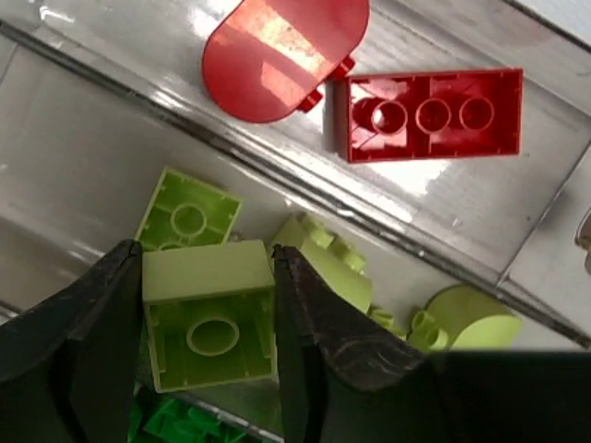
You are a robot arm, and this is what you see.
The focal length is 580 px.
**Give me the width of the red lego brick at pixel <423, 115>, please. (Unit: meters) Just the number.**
0.031

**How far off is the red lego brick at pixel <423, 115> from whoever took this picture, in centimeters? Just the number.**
21.3

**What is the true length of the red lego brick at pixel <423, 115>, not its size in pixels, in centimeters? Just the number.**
6.6

